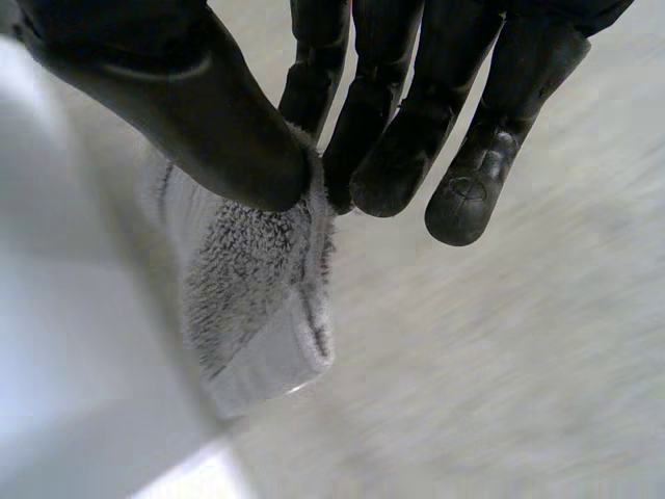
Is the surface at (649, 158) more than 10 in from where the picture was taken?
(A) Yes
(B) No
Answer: (A)
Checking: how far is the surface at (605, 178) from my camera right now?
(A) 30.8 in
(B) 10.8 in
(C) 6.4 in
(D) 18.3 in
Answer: (D)
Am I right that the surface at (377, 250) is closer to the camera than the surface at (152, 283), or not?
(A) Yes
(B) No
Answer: (A)
